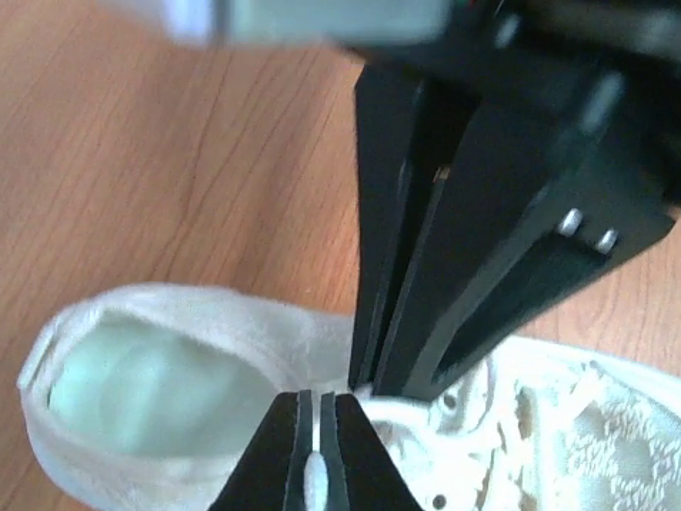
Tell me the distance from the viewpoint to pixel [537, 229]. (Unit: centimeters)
9.8
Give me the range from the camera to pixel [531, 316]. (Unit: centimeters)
13.6
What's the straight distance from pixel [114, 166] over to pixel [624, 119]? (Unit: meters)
0.223
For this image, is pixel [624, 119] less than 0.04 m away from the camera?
No.
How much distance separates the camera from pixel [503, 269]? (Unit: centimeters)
10.5
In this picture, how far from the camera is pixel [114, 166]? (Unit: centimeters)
25.3
